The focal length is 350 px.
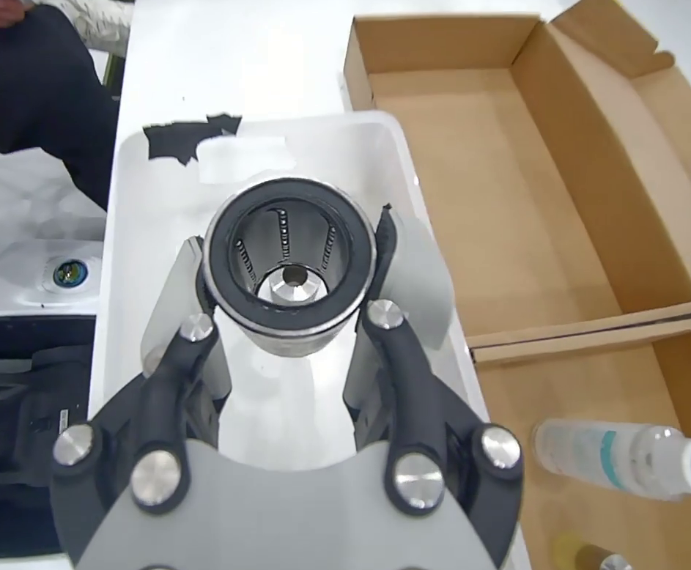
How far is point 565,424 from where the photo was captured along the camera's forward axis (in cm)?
26.7

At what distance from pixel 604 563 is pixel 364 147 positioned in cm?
31.4

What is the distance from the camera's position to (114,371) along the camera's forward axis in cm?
19.2

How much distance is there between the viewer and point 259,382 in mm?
274

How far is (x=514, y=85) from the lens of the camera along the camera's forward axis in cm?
39.5

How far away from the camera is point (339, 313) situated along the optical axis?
0.102 metres

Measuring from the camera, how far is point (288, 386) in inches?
10.88

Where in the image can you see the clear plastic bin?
[255,126]

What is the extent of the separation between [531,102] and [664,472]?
355mm

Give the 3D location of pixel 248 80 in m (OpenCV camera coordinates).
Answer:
(-0.108, -0.225, 0.352)

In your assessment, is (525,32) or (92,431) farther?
(525,32)

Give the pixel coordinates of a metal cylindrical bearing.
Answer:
[289, 265]

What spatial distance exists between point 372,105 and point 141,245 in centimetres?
23.4

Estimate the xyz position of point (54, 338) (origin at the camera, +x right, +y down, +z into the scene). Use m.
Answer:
(-0.472, 0.092, 0.524)

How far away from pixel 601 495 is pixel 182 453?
33.7cm

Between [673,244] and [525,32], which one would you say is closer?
[673,244]

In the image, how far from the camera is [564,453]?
0.835 ft

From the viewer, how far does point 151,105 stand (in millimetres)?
327

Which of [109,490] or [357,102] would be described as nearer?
[109,490]
